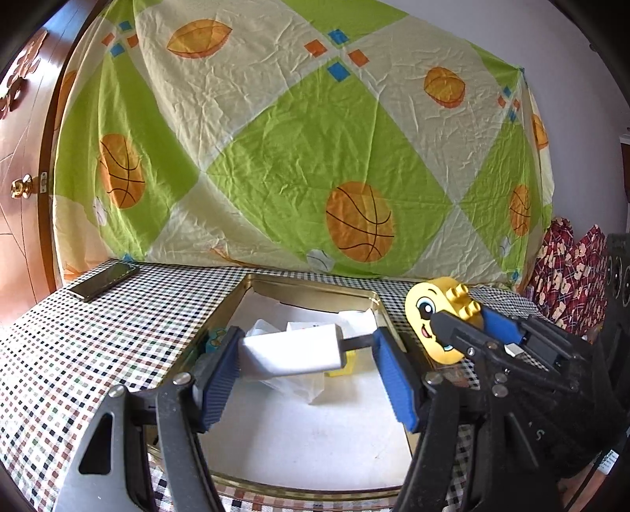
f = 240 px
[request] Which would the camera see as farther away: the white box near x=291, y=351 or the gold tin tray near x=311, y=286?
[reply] The gold tin tray lies farther out.
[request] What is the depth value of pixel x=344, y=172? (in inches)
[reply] 17 inches, roughly.
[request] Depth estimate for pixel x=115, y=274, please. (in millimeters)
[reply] I'd estimate 359 millimeters.
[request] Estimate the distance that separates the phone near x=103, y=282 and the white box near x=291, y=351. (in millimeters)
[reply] approx 430 millimeters
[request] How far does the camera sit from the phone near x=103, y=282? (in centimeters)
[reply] I'd say 32 centimeters.
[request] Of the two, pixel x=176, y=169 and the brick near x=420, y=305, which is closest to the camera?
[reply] The closer one is the brick near x=420, y=305.
